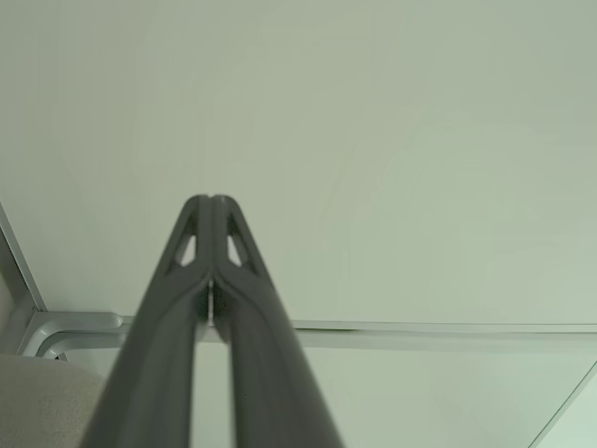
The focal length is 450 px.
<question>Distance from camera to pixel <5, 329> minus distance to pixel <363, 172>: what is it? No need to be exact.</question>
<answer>about 134 millimeters</answer>
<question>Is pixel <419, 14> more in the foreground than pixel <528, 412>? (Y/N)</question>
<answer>Y</answer>
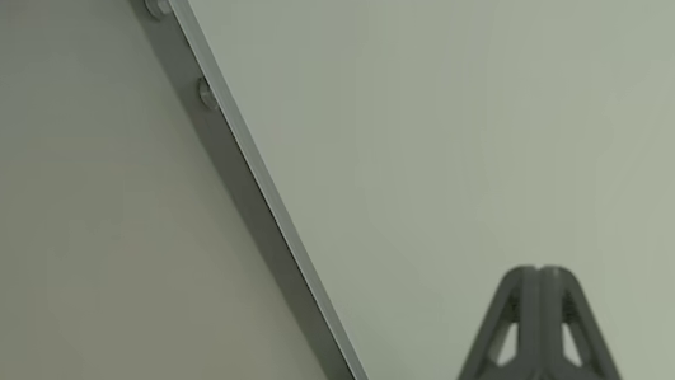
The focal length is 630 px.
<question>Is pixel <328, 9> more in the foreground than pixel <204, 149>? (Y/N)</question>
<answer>Y</answer>
